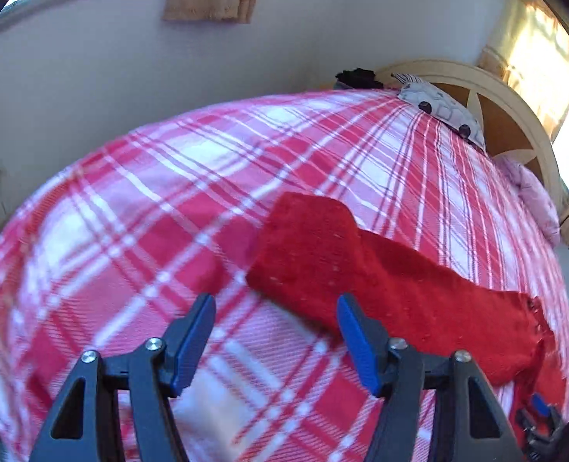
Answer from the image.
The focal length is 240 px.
Operator: Compute the norm of the vector from the surface at column 354, row 158 to the stretched sleeve at pixel column 359, row 275. Report lengths in inches.
Robot: 7 inches
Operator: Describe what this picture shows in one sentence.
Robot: A gripper with black and blue fingers is held over a bed with a red and white plaid cover, where a piece of red fabric lies stretched out near pillows and a curved headboard.
Operator: What is the distance between the camera and the stretched sleeve at pixel column 359, row 275, in inches?
Robot: 6 inches
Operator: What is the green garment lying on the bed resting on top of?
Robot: The garment is red, not green, and it rests on a plaid bedspread.
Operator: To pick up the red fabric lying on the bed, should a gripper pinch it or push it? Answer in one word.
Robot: Pinch
